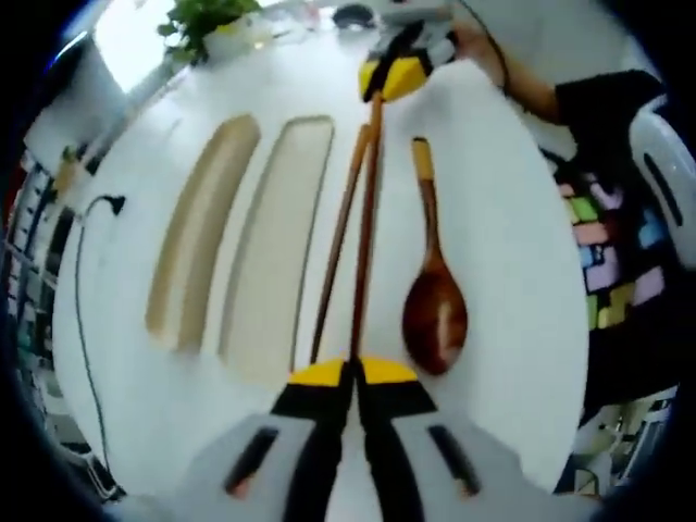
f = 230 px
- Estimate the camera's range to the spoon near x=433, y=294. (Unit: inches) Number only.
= 4.7
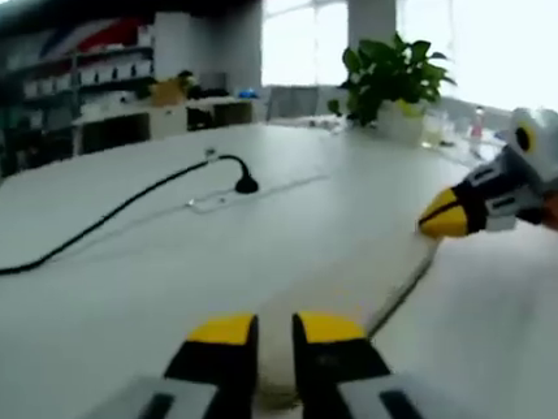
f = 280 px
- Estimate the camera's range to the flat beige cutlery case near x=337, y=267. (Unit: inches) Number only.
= 7.8
